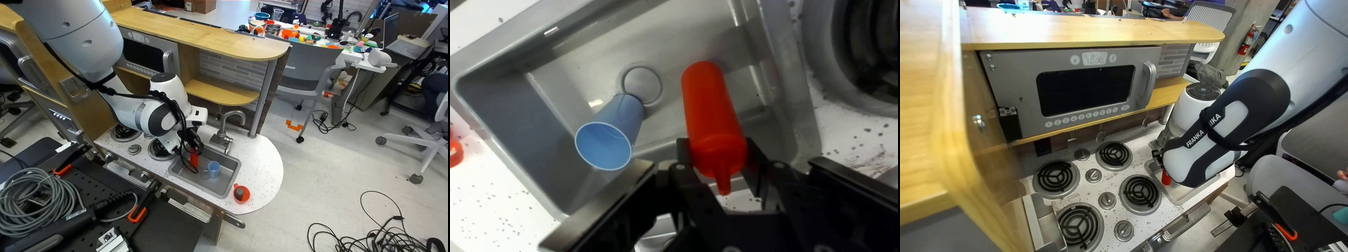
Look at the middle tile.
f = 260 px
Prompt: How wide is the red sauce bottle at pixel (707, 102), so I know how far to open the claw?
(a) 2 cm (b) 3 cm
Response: (b)

